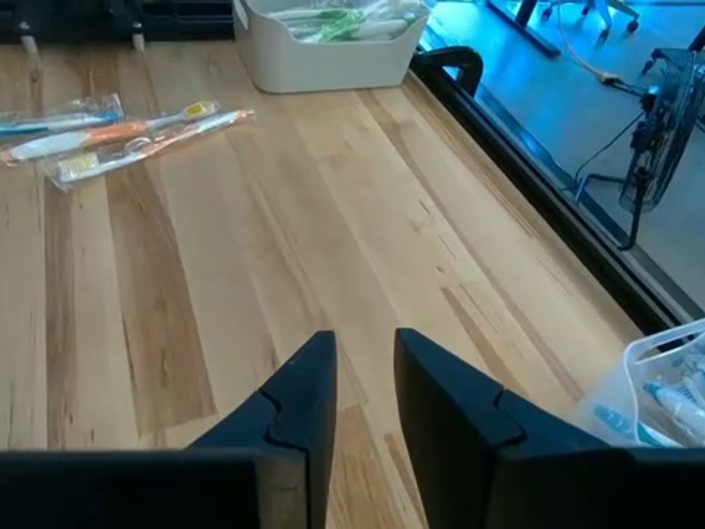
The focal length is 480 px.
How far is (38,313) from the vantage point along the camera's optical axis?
28.5 centimetres

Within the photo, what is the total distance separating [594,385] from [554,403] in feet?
0.121

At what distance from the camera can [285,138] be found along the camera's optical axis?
45.0 centimetres

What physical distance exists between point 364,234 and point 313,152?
11.1cm

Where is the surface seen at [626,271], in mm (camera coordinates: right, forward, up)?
(220, 393, -5)

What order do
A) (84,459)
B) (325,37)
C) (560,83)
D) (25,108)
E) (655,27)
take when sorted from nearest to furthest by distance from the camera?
(84,459)
(25,108)
(325,37)
(560,83)
(655,27)

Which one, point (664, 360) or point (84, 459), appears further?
point (664, 360)

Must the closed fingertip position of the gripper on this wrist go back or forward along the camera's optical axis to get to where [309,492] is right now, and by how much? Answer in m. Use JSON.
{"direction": "back", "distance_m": 0.049}

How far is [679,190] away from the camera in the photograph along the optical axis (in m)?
2.182

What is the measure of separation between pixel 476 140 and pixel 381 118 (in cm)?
10.3

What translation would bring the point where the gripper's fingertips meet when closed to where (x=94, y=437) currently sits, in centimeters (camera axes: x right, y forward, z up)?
(-14.3, 13.7, -7.4)

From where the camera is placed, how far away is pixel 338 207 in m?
0.402

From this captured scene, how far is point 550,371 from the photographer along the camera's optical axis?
13.16 inches

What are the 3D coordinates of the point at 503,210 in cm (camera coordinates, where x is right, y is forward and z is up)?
(13.6, 44.1, 4.9)

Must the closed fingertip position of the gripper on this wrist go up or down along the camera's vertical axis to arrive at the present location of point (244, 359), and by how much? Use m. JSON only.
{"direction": "down", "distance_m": 0.041}

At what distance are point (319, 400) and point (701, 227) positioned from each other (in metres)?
2.443

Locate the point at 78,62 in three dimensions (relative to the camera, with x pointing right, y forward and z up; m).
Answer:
(-0.282, 0.471, 0.208)

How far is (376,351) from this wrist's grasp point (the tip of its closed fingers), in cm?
21.2

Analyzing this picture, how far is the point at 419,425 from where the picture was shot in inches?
3.39

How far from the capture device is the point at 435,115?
528mm

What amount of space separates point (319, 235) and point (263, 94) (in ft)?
0.680

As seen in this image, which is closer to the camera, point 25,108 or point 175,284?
point 175,284

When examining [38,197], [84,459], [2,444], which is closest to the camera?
[84,459]

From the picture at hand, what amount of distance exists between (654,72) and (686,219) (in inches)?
54.68

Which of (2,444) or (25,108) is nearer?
(2,444)

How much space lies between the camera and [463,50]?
22.08 inches

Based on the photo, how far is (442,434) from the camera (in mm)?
75
